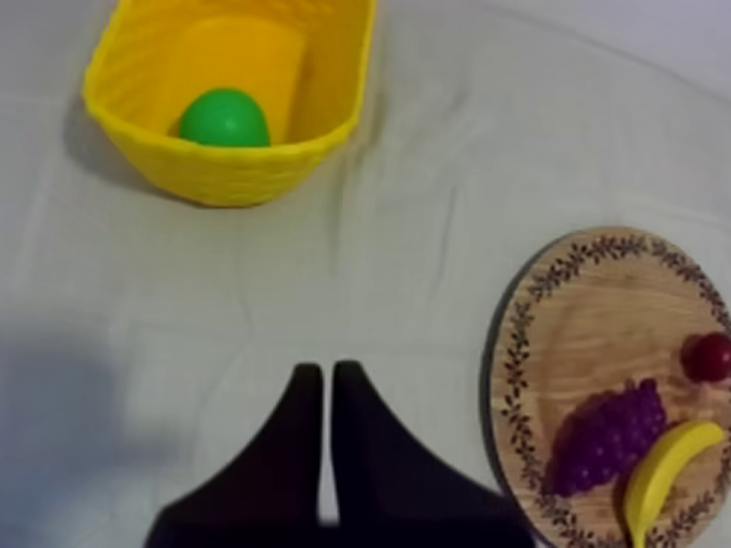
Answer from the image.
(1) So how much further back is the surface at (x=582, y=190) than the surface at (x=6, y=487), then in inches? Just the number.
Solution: 7.9
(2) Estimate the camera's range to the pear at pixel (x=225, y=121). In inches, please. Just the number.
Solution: 16.1
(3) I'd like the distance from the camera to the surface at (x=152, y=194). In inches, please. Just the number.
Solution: 17.4
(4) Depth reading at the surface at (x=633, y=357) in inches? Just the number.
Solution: 19.5
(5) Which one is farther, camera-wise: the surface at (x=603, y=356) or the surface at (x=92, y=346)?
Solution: surface at (x=603, y=356)
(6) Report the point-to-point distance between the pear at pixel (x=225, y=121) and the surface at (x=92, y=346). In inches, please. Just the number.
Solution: 7.9
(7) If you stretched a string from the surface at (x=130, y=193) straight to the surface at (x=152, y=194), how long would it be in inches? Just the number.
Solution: 0.8
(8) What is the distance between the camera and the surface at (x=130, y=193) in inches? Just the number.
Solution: 17.3
